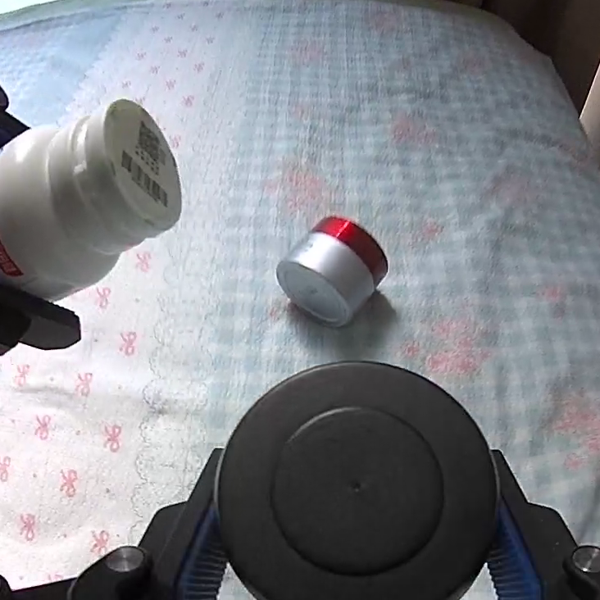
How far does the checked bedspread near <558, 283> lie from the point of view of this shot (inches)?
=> 13.1 in
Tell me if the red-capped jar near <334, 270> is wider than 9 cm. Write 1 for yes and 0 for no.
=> 0
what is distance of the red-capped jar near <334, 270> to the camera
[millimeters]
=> 270 mm
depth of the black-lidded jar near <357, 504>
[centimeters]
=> 7.8 cm
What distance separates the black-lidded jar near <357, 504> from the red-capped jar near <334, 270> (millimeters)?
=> 202 mm
